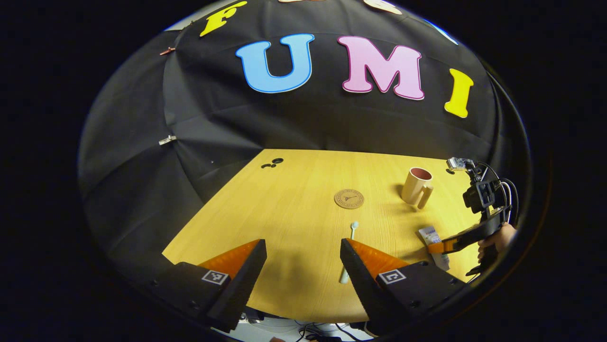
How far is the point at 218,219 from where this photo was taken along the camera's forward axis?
38.4 centimetres

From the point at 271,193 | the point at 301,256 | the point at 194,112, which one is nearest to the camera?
the point at 301,256

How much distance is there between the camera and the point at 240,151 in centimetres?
72.8

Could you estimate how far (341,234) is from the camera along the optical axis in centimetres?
32.2

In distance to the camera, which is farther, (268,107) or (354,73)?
(268,107)

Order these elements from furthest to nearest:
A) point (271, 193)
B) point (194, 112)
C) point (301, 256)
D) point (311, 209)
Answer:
point (194, 112) > point (271, 193) > point (311, 209) > point (301, 256)

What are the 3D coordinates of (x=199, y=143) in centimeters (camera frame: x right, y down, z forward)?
(-52.0, -18.6, 62.7)

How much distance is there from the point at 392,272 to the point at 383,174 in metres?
0.534

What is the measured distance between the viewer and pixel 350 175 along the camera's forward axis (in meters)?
0.544

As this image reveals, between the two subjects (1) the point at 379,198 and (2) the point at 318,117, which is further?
(2) the point at 318,117

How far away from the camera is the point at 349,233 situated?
321 mm

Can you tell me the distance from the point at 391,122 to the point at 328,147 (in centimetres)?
32.8

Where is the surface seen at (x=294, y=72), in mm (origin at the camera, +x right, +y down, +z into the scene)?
(-30, -447, 455)

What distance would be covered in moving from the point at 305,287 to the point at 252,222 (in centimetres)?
23.6

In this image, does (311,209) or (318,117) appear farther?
(318,117)

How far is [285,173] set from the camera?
58.5 centimetres

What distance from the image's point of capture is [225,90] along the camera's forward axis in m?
0.529

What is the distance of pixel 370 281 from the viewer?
6.5 cm

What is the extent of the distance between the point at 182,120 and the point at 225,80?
314 millimetres

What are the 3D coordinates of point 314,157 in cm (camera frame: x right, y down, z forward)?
(5.3, -9.2, 68.8)

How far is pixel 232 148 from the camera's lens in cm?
70.7

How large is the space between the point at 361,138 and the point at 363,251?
2.074 ft

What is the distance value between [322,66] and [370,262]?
2.095 ft
